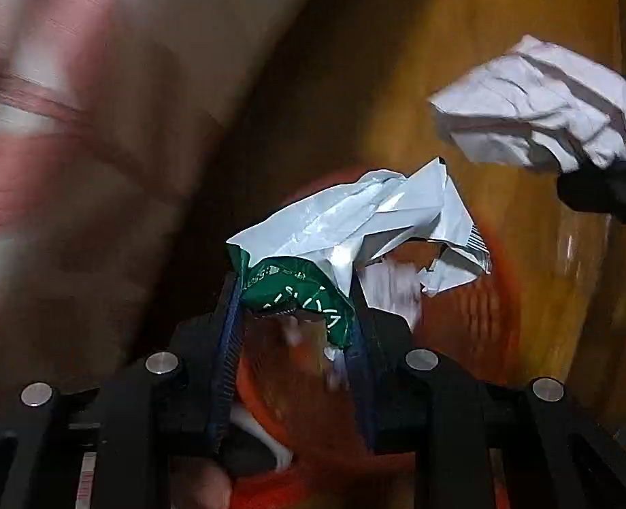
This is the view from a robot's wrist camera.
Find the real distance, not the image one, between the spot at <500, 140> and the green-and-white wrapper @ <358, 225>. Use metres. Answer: 0.05 m
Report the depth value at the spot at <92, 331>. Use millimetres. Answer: 190 mm
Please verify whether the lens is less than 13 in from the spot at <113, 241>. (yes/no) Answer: yes
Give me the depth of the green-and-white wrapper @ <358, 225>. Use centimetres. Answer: 12 cm
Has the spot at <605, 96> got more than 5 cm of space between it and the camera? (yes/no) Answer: yes
